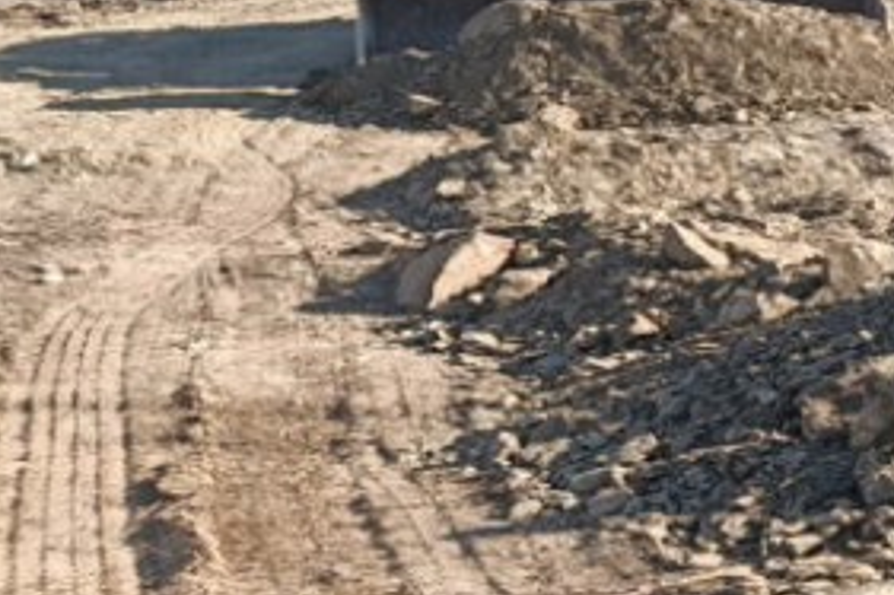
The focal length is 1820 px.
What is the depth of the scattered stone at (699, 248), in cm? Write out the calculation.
Endpoints: (660, 225), (728, 267)
True span ≈ 35.3 cm
Span in the image = √((728 - 660)² + (267 - 225)²) = 80 px
Depth = focal length × true span / span in the image = 1820 × 35.3 / 80 = 803.1 cm
